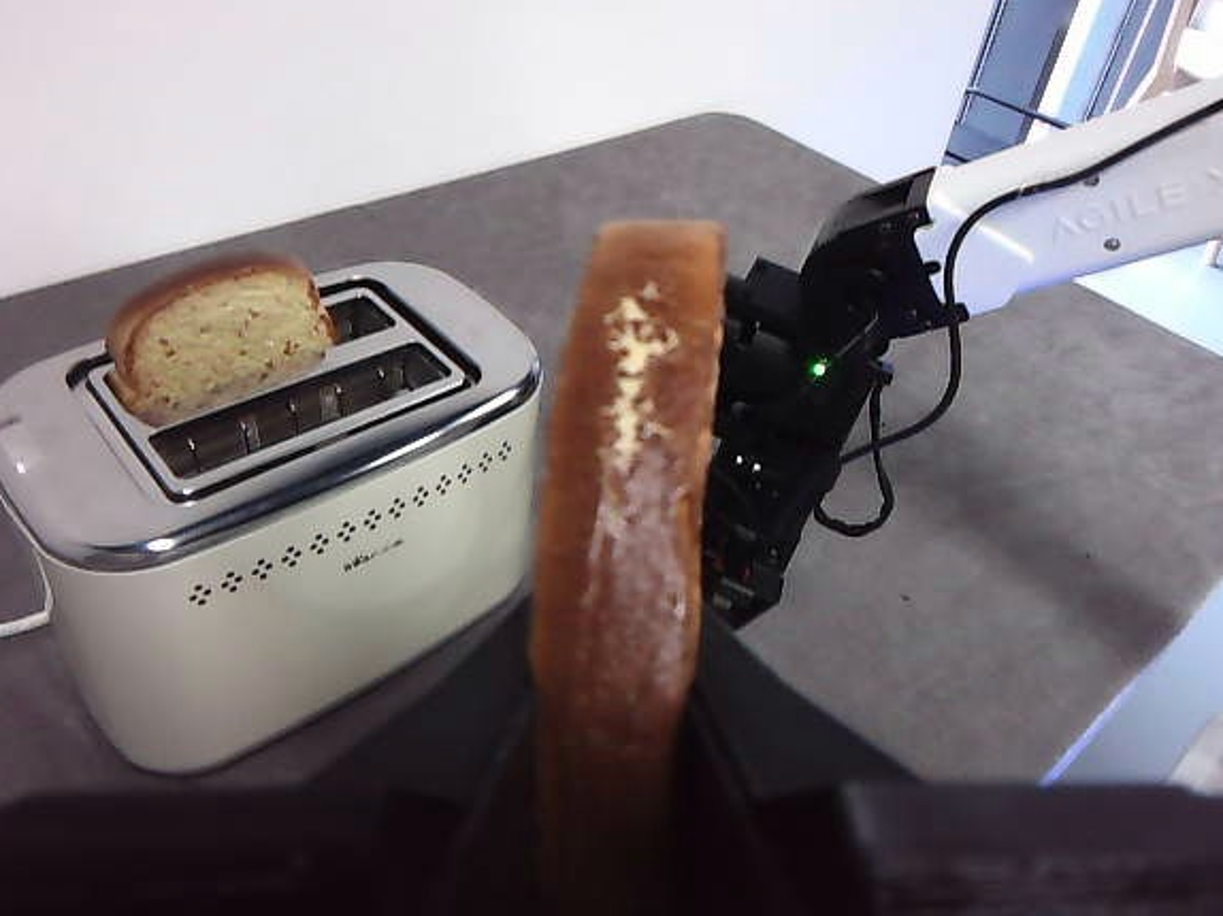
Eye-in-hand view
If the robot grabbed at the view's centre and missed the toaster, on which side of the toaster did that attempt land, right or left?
Right.

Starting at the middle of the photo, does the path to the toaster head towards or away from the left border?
Towards.

